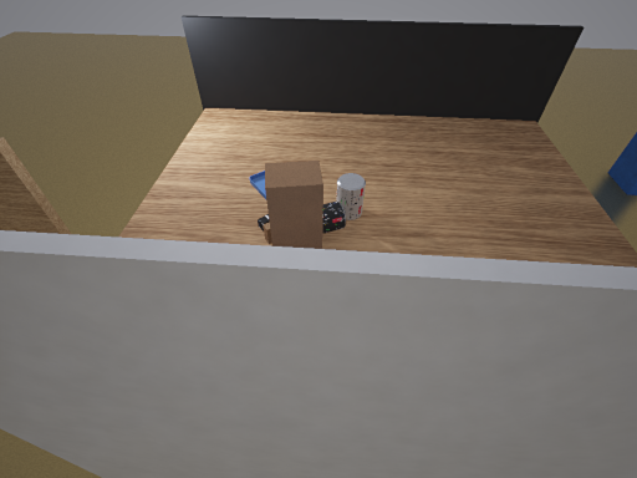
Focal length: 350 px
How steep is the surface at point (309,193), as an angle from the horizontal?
90°
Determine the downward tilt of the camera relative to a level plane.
45°
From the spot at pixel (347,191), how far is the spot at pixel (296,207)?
241 mm
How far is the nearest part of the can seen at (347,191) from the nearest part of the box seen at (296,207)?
121 mm
